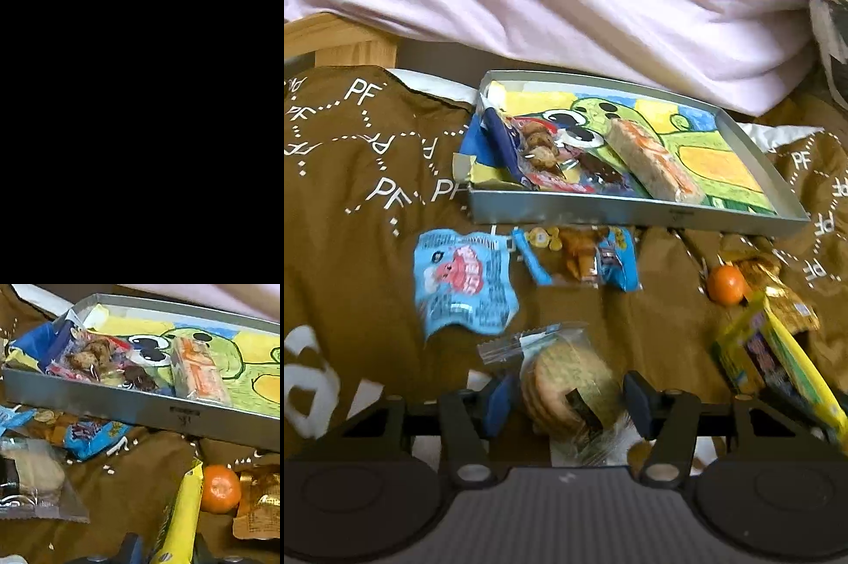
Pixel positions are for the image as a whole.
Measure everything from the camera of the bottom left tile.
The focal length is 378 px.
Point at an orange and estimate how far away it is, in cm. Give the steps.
Position in the image: (220, 487)
Edge pixels: (220, 514), (223, 465)
Apparent size = √((223 - 220)² + (514 - 465)²) = 49 px
True size ≈ 3.3 cm
Distance from the camera = focal length · true size / apparent size = 378 · 3.3 / 49 = 25.5 cm
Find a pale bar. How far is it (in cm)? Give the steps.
Position in the image: (201, 372)
Edge pixels: (173, 376), (218, 369)
Apparent size = √((218 - 173)² + (376 - 369)²) = 46 px
True size ≈ 4.3 cm
Distance from the camera = focal length · true size / apparent size = 378 · 4.3 / 46 = 35.3 cm
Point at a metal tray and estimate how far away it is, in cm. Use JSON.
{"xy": [190, 415], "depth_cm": 29.1}
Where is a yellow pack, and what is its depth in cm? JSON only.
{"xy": [173, 549], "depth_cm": 11.0}
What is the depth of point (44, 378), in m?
0.29
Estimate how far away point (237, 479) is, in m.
0.25
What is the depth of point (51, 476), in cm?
22.0
